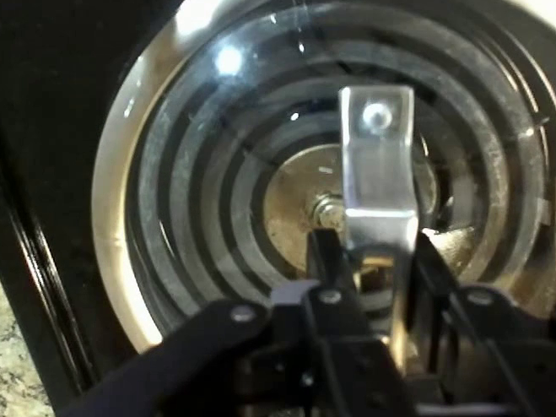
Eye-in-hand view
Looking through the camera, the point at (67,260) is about 25.6 centimeters away.
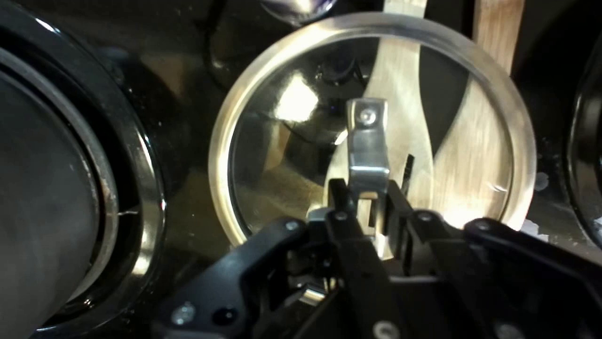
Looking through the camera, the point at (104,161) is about 19.6 centimeters away.
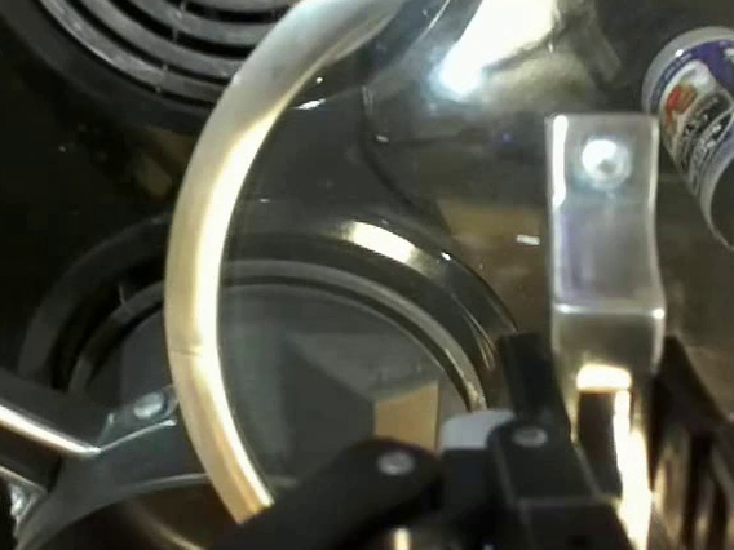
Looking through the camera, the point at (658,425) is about 15.5 centimeters away.
